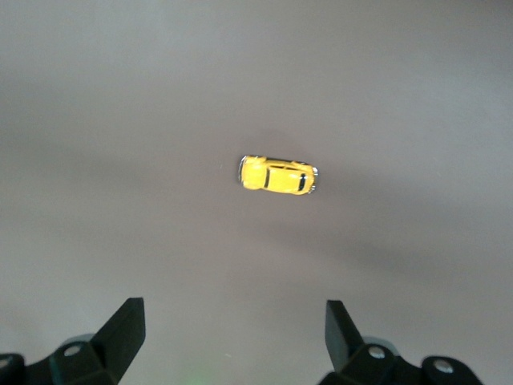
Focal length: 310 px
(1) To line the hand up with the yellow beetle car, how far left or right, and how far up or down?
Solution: Right 4.1 cm, up 5.3 cm
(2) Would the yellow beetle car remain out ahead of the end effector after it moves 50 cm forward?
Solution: No
